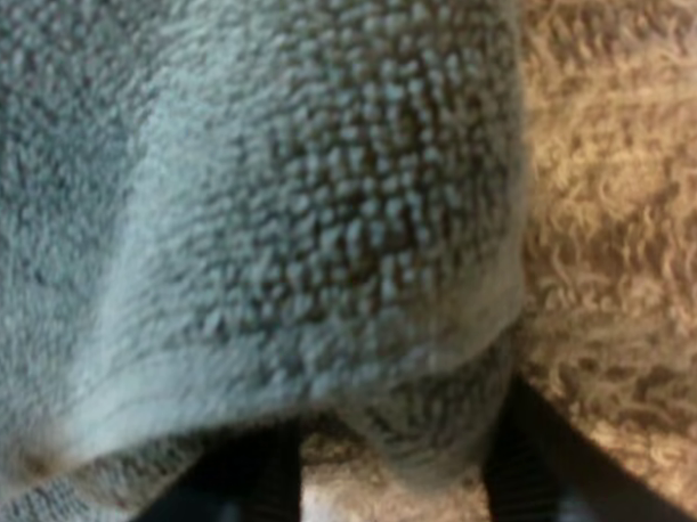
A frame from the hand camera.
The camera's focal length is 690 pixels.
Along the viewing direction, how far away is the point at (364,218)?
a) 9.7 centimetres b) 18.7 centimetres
a)
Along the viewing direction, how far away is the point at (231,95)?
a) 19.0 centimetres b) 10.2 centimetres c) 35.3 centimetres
b)
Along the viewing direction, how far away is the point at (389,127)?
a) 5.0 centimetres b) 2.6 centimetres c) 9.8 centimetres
c)
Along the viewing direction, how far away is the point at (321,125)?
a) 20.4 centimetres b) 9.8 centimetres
b)
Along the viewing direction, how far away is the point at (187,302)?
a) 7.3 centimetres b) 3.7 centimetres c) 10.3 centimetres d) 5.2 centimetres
c)
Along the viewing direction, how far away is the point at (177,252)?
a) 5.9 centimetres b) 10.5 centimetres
b)
